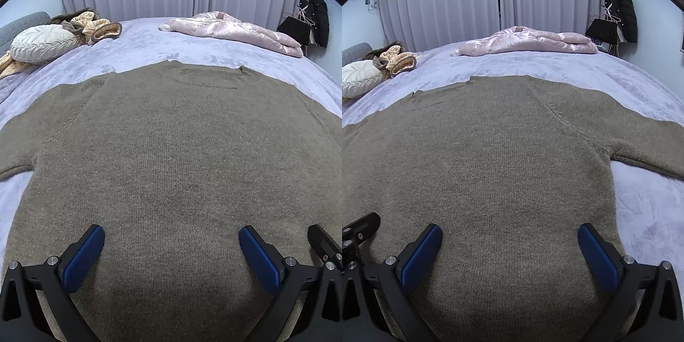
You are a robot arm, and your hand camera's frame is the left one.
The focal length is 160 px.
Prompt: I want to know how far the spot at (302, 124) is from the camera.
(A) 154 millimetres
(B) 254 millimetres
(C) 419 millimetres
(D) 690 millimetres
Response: A

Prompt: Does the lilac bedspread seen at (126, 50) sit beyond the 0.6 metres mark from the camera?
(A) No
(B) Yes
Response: A

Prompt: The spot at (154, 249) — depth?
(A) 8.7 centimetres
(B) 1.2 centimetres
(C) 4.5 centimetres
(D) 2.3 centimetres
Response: A

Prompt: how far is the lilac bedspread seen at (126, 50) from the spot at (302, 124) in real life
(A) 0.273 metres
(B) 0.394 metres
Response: B

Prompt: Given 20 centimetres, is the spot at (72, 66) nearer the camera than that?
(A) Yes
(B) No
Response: B

